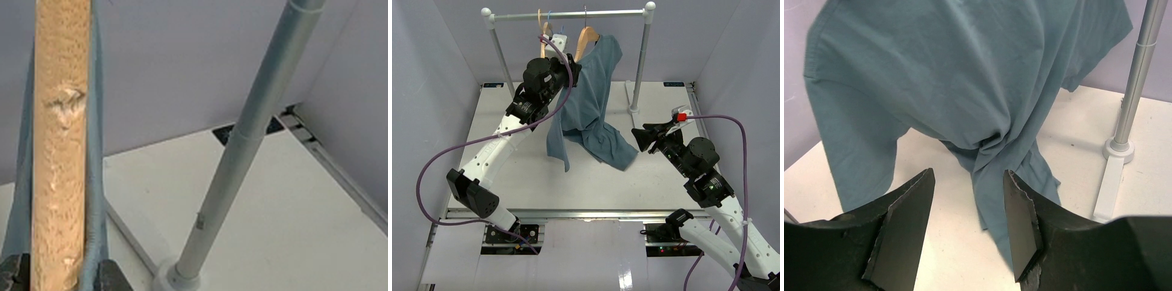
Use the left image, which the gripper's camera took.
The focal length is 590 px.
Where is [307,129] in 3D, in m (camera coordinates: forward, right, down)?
(0.947, 0.166, -0.022)

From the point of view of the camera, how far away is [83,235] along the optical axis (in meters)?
0.119

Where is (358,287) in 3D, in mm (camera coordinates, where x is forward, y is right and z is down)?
(719, 188, 166)

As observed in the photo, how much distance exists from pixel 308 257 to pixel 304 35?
0.399 meters

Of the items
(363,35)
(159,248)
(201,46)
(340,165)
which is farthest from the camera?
(340,165)

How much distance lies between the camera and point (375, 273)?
2.430ft

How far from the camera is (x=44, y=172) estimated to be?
116mm

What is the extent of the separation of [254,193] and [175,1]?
26.8cm

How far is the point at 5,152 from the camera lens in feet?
2.173

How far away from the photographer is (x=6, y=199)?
663 millimetres

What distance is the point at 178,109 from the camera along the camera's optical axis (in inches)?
31.01

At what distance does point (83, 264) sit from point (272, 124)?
79.2 cm

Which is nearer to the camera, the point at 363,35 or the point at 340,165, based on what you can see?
the point at 363,35

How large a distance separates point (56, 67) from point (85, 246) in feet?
0.120

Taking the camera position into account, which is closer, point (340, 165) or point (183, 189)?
point (183, 189)

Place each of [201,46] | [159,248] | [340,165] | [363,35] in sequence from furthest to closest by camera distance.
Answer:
1. [340,165]
2. [363,35]
3. [201,46]
4. [159,248]

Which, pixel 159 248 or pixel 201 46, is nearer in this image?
pixel 159 248

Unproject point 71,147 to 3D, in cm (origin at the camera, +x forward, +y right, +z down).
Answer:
(11.7, -2.4, 0.0)

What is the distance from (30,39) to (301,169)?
42.2 cm

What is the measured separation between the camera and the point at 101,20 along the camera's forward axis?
1.998 feet

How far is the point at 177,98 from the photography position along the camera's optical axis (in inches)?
30.31

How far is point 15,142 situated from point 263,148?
0.350 metres

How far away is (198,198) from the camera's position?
2.464ft
